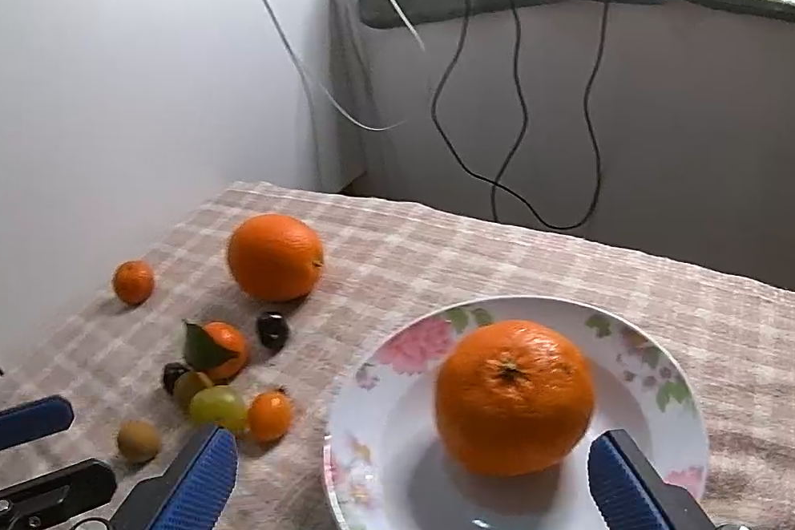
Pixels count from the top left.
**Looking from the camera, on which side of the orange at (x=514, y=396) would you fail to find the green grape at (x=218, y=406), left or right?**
Right

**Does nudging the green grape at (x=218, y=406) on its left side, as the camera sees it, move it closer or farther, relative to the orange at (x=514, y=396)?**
Closer

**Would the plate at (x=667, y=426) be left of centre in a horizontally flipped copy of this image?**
Yes

